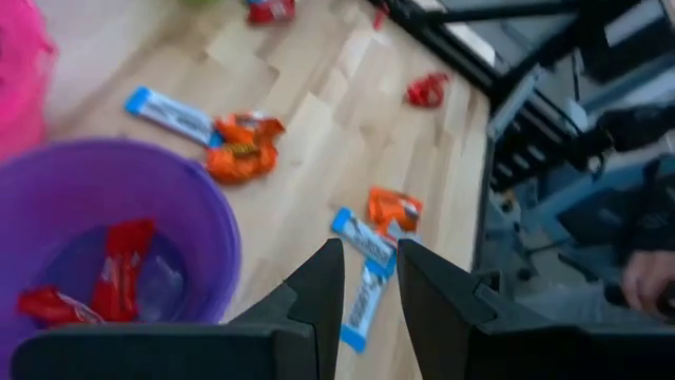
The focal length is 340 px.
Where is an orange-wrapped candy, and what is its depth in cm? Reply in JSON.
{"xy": [394, 206], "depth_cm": 44.0}
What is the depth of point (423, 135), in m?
0.549
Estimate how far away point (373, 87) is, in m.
0.537
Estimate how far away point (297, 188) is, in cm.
39.9
